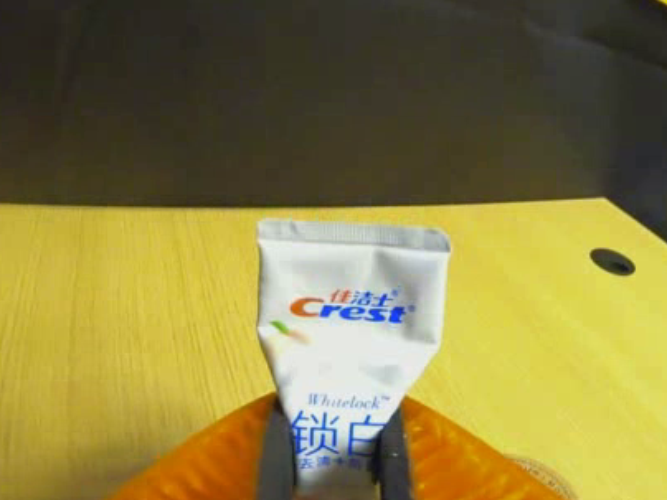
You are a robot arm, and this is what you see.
Operator: Distance of the spot at (104, 18) from the lens? Use centimeters. Just the number.
Robot: 28
Operator: Give me the depth of the spot at (641, 274). Use centimeters. Just the number.
Robot: 49
Operator: Report the point-to-point distance between the spot at (104, 18) and the spot at (306, 444). Use centimeters. Just the number.
Robot: 29
Operator: From where the camera is, is the spot at (306, 444) the more distant one compared to the spot at (606, 43)? (yes/no)
Robot: No.
Operator: Is the spot at (514, 68) further away from the camera than the spot at (227, 474)? (yes/no)
Robot: Yes.
Operator: Range to the spot at (364, 109)? Use centimeters. Just the number.
Robot: 40
